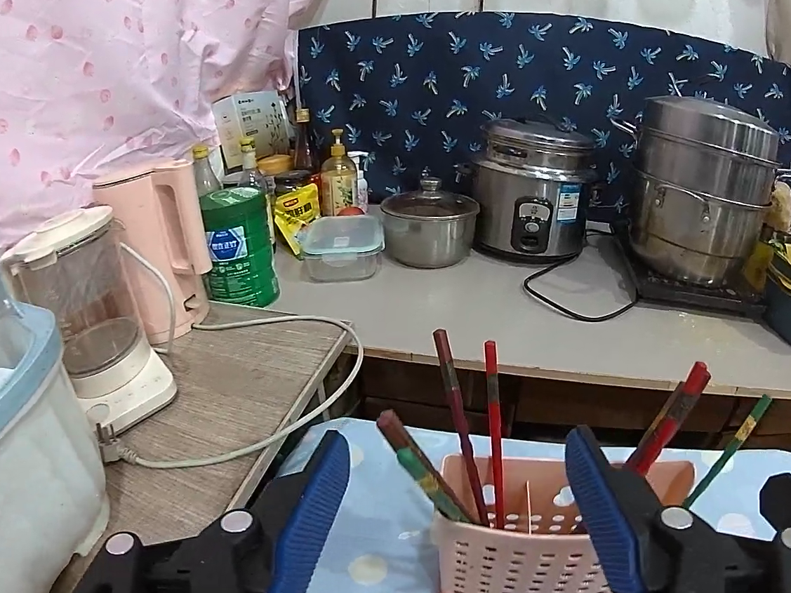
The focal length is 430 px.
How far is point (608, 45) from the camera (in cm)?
81.1
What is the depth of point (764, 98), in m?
0.780
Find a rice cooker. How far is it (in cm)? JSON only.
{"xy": [533, 177], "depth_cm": 75.0}
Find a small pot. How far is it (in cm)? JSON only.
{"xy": [427, 227], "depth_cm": 77.2}
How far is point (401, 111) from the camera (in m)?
1.007
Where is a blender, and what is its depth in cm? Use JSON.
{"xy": [96, 323], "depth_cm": 38.5}
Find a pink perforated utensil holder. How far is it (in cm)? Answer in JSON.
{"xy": [533, 566], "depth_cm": 25.8}
